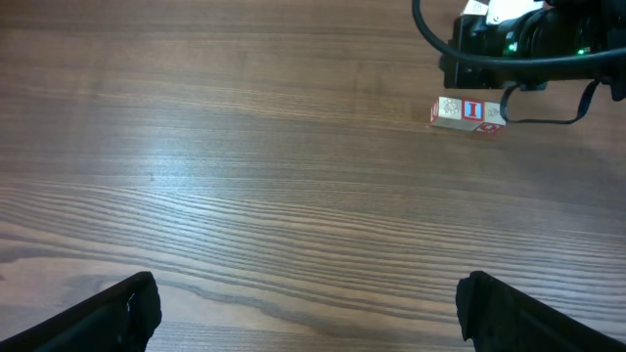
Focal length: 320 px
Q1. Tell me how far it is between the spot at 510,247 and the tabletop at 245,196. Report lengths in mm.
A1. about 342 mm

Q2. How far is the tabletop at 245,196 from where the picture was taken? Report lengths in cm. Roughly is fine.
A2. about 41 cm

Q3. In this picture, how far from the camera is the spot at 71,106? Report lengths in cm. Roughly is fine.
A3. about 44 cm

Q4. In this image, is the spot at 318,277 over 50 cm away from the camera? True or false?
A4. false

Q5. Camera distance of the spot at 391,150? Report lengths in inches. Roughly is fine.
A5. about 17 in

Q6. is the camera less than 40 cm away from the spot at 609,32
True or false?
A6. true

